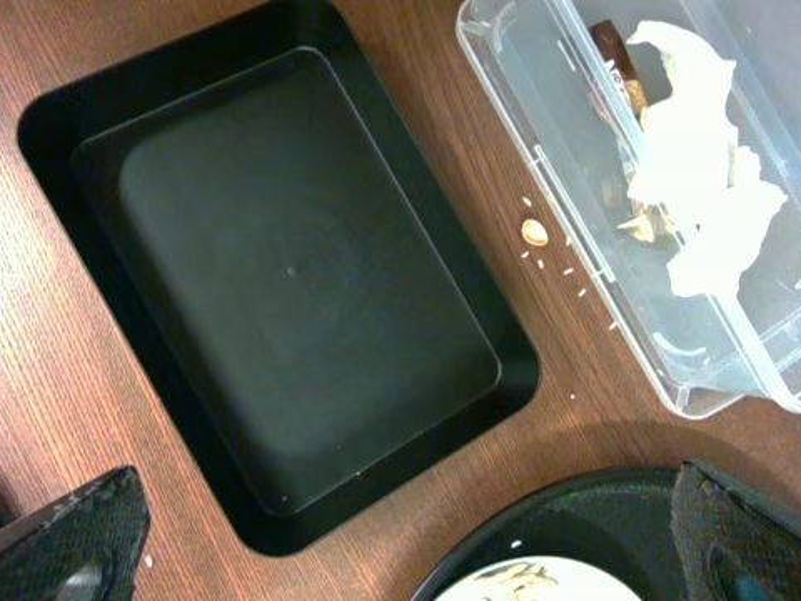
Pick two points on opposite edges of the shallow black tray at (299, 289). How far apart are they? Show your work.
Real size ≈ 28.0 cm
Edge pixels: (159, 48), (406, 478)
Apparent size = √((406 − 159)² + (478 − 48)²) = 496 px
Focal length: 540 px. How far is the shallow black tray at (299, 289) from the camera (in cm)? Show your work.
Depth = focal length × real size / apparent size = 540 × 28.0 / 496 = 30.5 cm
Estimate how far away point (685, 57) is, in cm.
36.1
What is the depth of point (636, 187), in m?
0.332
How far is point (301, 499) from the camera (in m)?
0.316
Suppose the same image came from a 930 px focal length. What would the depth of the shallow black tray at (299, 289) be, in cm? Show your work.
Depth = focal length × real size / apparent size = 930 × 28.0 / 496 = 52.5 cm
